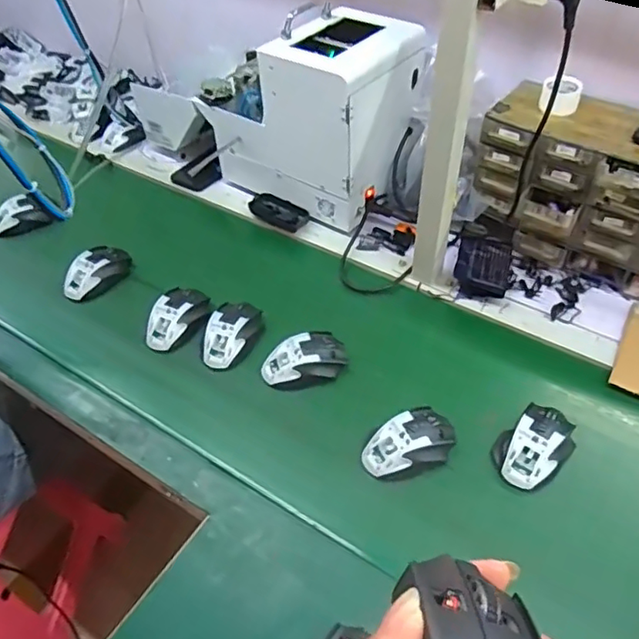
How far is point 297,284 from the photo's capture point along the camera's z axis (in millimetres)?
971

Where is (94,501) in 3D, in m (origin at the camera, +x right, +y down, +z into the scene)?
(-0.536, 0.433, 1.385)

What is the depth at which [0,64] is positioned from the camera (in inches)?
60.50

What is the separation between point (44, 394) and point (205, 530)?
1.212 ft

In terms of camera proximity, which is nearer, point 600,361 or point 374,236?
point 600,361

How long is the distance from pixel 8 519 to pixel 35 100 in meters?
0.931

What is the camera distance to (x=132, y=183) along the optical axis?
1.169 m

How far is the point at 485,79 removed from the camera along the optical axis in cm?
92.1

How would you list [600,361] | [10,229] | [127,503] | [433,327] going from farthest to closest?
[127,503] > [10,229] > [433,327] > [600,361]

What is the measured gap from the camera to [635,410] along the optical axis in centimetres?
75.2

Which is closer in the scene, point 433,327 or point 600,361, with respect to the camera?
point 600,361

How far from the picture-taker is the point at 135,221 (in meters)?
1.131

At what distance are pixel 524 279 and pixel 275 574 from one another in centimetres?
57.2

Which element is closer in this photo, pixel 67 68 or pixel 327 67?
pixel 327 67

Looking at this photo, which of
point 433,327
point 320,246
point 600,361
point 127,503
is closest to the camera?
point 600,361

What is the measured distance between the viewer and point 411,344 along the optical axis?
0.880 meters

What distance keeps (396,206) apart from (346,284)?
0.627 feet

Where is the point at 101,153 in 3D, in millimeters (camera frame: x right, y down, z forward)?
(-455, -347, 1218)

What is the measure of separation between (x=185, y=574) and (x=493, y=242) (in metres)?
0.656

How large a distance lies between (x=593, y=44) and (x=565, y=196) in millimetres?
229

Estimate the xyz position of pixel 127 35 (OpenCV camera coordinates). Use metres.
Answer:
(-0.450, -0.667, 1.371)

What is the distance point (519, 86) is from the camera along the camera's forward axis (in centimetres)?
91.8

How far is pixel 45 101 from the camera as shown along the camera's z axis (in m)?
1.357
